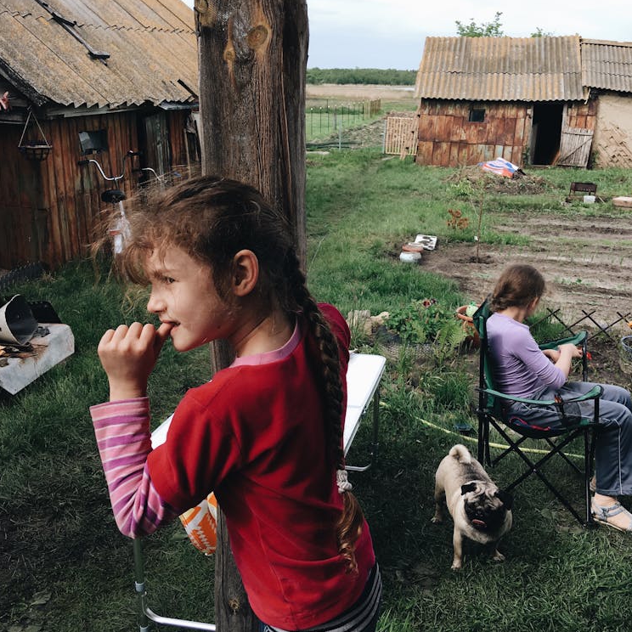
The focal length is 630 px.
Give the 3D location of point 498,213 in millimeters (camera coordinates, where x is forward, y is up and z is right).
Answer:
(14297, 2316, 4123)

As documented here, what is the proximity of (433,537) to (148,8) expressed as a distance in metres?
14.1

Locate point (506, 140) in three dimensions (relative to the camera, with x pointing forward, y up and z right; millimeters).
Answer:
(20344, 5649, 6140)

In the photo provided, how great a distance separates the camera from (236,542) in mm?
1508

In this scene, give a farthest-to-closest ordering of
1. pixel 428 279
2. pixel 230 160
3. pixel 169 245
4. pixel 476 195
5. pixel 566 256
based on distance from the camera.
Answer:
1. pixel 476 195
2. pixel 566 256
3. pixel 428 279
4. pixel 230 160
5. pixel 169 245

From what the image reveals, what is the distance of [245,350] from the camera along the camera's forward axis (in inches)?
54.9

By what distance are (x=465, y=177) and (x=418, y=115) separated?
14.8 feet

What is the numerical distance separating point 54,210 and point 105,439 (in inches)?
327

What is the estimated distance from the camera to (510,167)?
1870cm

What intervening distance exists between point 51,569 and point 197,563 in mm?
827

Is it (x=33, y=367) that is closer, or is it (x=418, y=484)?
(x=418, y=484)

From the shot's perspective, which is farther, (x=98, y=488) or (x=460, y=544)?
(x=98, y=488)

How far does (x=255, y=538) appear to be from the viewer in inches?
56.9

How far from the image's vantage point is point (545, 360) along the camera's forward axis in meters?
3.92

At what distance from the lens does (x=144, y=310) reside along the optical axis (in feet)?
23.0

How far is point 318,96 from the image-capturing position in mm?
53250

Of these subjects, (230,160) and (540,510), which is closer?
(230,160)

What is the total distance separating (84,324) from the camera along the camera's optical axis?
660 centimetres

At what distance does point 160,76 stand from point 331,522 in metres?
11.2

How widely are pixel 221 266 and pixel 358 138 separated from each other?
28.8 meters

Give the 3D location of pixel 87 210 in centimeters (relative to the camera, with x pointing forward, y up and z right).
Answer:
(962, 161, -347)

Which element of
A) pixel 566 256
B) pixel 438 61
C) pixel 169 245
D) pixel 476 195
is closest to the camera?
pixel 169 245

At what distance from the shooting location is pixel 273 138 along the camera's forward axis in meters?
1.95
